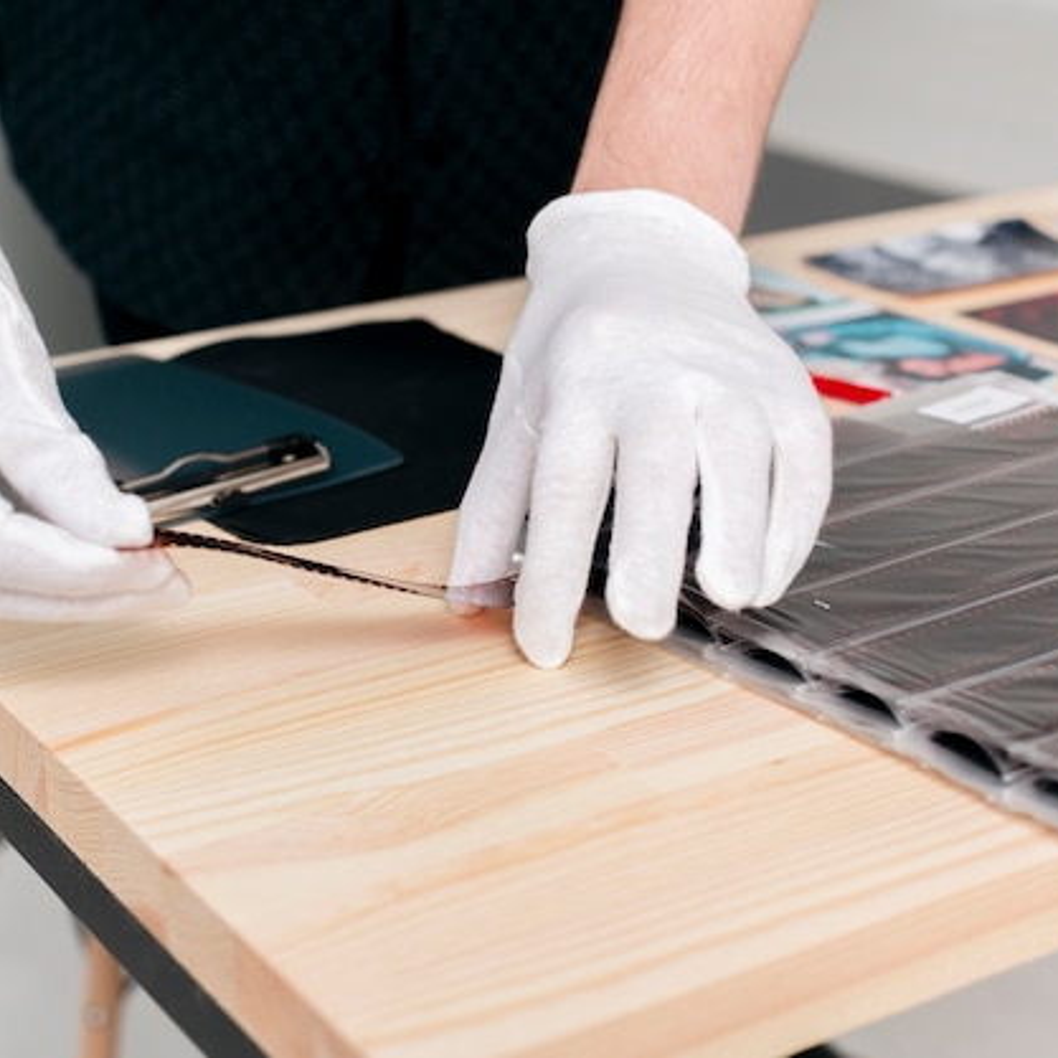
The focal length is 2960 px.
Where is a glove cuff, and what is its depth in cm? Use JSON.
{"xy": [635, 234], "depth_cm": 117.6}
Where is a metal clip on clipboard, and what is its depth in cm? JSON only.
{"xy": [227, 478], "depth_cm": 121.0}
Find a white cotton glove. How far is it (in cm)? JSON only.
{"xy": [640, 424], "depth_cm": 105.0}
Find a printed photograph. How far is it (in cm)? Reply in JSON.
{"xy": [955, 257], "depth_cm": 156.9}
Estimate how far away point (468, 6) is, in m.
1.548
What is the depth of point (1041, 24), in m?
2.530
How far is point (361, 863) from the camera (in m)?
0.953
